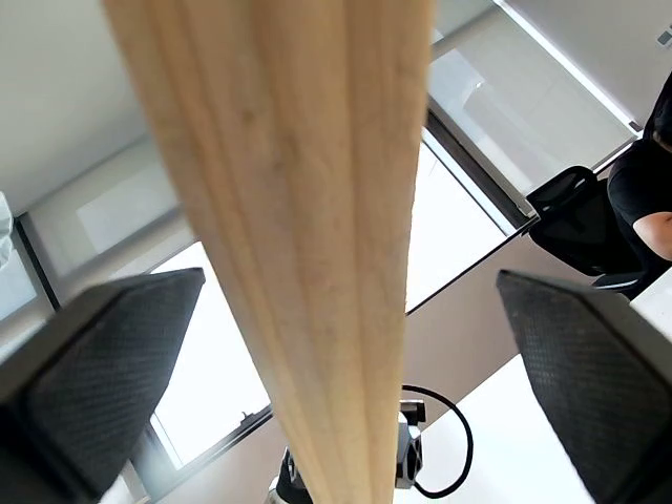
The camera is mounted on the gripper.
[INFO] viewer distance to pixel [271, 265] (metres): 0.070
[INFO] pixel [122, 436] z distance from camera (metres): 0.062
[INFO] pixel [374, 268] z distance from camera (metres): 0.072
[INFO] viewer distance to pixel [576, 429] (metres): 0.061
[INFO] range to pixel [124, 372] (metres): 0.062
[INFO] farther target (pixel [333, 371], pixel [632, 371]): pixel [333, 371]
